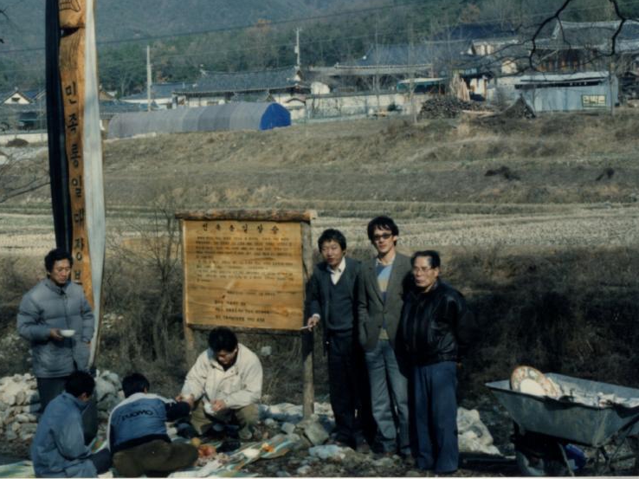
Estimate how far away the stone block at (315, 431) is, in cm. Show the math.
Endpoints: (304, 419), (323, 444)
Real size ≈ 25.7 cm
Size in pixels = √((323 − 304)² + (444 − 419)²) = 31 px
Focal length ≈ 1010 px
Depth = focal length × real size ÷ size in pixels = 1010 × 25.7 ÷ 31 = 837.3 cm
